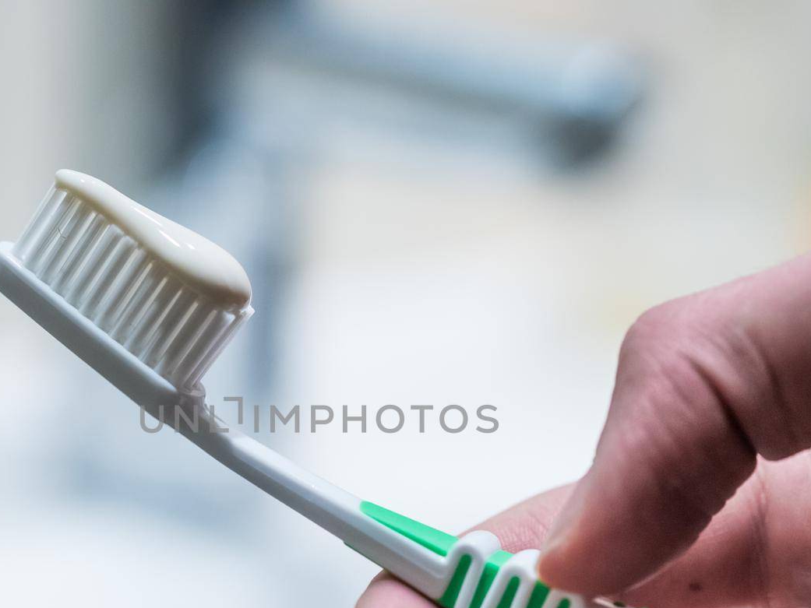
The distance from the toothbrush located at (488, 588) to the toothbrush head located at (123, 288) is 0.063 metres.
The distance between the camera and the toothbrush head comes out to 0.192 metres.
The distance from the camera to the toothbrush located at (488, 588) is 0.184 metres.
Straight-line distance, the spot at pixel (643, 453) to the spot at pixel (565, 587): 0.019 metres.
Seen from the camera, the spot at pixel (565, 587) lies at a depth of 0.177 metres.
The spot at pixel (140, 362) sits 0.193 metres from the camera.
